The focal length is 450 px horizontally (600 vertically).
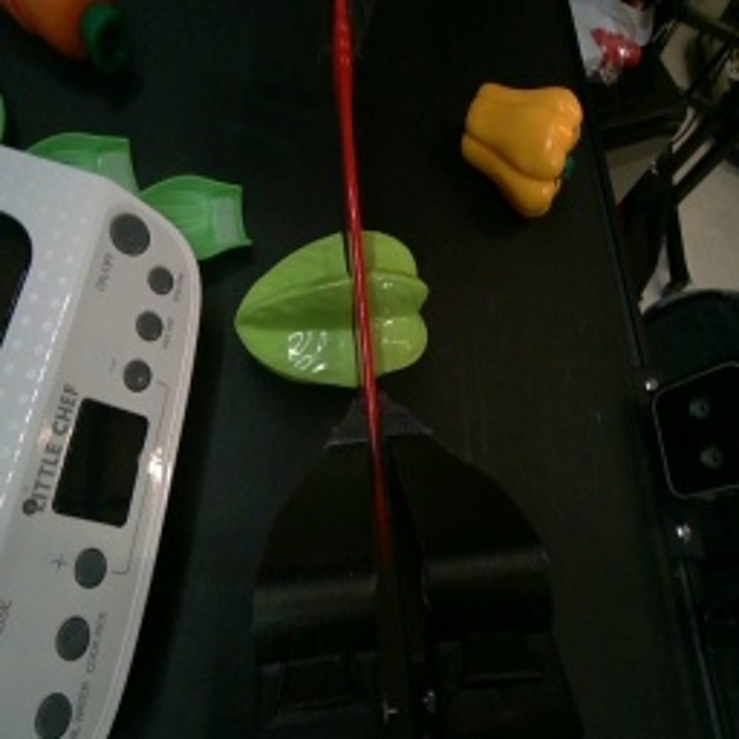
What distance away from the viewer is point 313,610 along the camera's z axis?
0.074m

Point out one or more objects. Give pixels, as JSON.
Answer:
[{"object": "black table", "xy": [593, 434]}]

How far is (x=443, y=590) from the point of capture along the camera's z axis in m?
0.074
